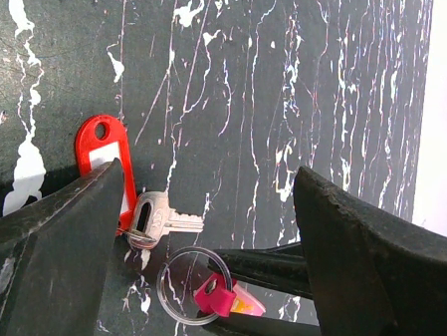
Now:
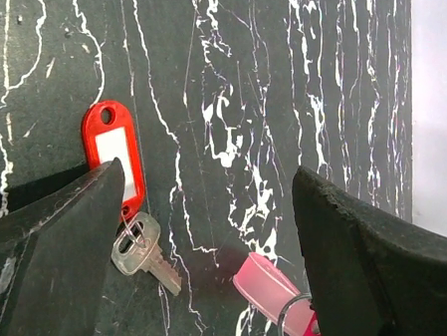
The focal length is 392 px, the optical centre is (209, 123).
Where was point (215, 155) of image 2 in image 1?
[278, 189]
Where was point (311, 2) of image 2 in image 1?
[353, 85]
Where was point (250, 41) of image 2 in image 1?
[311, 108]
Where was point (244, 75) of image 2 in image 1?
[304, 132]
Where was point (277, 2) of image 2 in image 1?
[331, 81]
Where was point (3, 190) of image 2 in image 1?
[169, 178]
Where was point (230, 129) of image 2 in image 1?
[289, 172]
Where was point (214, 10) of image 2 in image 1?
[294, 81]
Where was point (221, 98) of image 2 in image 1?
[288, 146]
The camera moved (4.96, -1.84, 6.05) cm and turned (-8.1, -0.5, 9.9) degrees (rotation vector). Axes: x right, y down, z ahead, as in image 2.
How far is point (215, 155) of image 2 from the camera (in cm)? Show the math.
Same point in image 1: (278, 189)
Lens distortion: small
Without the rotation = (278, 189) rotated by (8.1, 0.5, -9.9) degrees = (286, 120)
Disparity in x = 286 - 215 = 71 px
Pixels from centre = 286 - 209 = 77 px
Depth = (focal length × move right - pixels from centre × move ahead) / disparity = (392 × 4.96 - 77 × 6.05) / 71 = (1944.32 - 465.85) / 71 = 1478.47 / 71 = 20.8 cm
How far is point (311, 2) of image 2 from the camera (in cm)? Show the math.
Same point in image 1: (353, 85)
Lens distortion: small
Without the rotation = (353, 85) rotated by (8.1, 0.5, -9.9) degrees = (347, 2)
Disparity in x = 347 - 311 = 36 px
Pixels from centre = 347 - 209 = 138 px
Depth = (focal length × move right - pixels from centre × move ahead) / disparity = (392 × 4.96 - 138 × 6.05) / 36 = (1944.32 - 834.9) / 36 = 1109.42 / 36 = 30.8 cm
